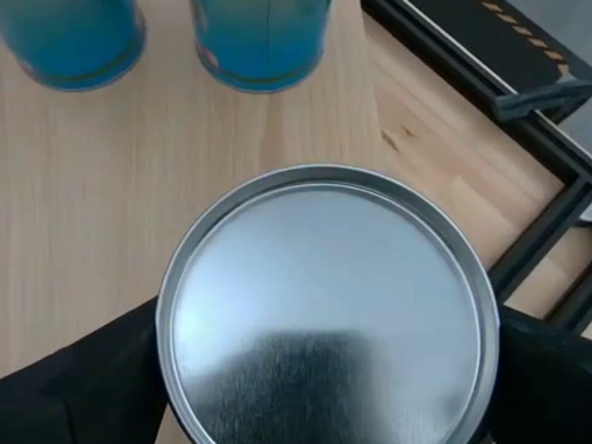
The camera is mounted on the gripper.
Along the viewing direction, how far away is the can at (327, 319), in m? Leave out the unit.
0.093
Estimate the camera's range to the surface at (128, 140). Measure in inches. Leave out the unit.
8.3
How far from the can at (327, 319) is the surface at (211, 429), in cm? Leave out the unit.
3.2
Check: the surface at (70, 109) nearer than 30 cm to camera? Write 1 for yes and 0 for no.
1
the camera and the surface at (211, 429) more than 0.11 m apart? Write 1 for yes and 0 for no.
0
